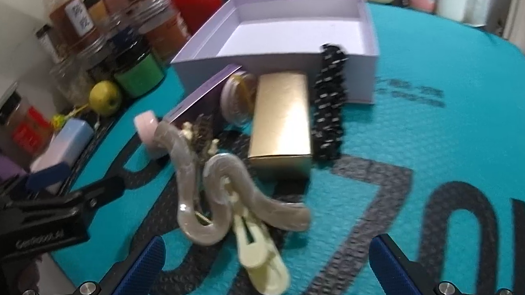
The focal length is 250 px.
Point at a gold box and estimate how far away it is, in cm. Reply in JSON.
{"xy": [280, 151], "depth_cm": 17.8}
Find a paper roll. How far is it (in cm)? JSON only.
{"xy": [449, 9], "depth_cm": 31.2}
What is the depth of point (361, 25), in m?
0.32
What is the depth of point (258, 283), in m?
0.14
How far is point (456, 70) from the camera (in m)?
0.24
